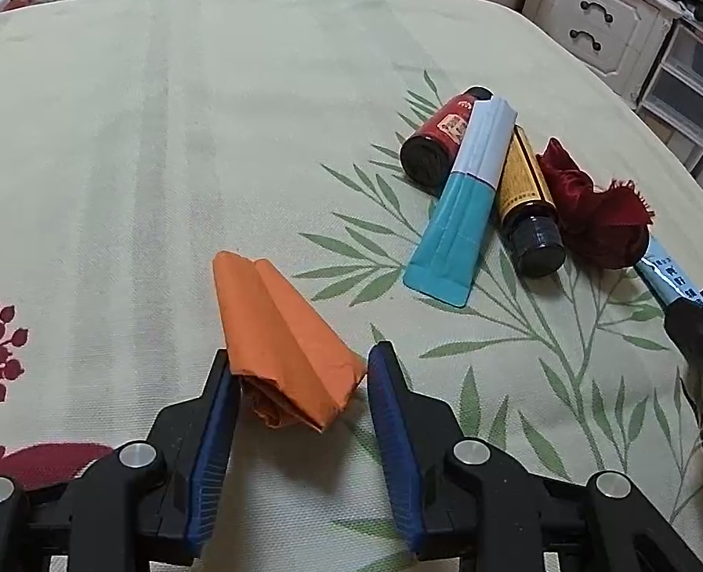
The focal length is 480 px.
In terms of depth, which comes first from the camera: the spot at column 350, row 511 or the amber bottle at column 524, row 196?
spot at column 350, row 511

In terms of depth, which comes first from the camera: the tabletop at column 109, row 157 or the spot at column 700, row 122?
tabletop at column 109, row 157

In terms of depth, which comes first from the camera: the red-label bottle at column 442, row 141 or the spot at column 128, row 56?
red-label bottle at column 442, row 141

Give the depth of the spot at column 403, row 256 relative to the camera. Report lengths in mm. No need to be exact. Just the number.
171

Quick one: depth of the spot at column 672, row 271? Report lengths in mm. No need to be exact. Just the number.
179

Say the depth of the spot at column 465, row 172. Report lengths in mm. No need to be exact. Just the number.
175

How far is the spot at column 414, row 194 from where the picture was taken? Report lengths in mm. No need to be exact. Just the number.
192

